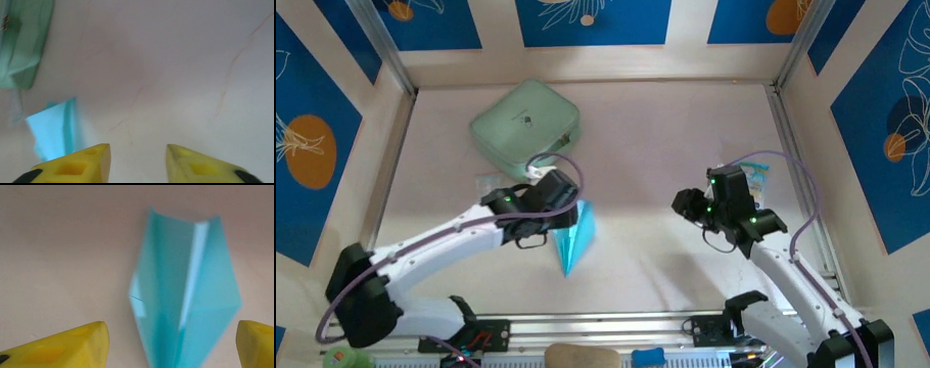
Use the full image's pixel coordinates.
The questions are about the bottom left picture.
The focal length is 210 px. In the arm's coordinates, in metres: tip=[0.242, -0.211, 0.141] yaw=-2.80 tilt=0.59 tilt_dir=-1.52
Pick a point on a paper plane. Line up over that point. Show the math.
Paper plane: at (184, 302)
Spot straight below the gripper: (150, 302)
Error right in the image: about 0.030 m
Error up in the image: about 0.001 m
Image right, in the arm's axes = (cos(yaw), sin(yaw)) = (cos(-2.80), sin(-2.80)) = (-0.942, -0.335)
Image up, in the arm's axes = (-sin(yaw), cos(yaw)) = (0.335, -0.942)
Move = error right * image right + error up * image up = 0.030 * (-0.942, -0.335) + 0.001 * (0.335, -0.942) = (-0.028, -0.011) m
Target = tip + move = (0.242, -0.211) + (-0.028, -0.011) = (0.214, -0.222) m
Distance to move = sqrt((-0.028)^2 + (-0.011)^2) = 0.030 m
Lined up before moving (within 0.02 m)? 0.030 >= 0.02, so no
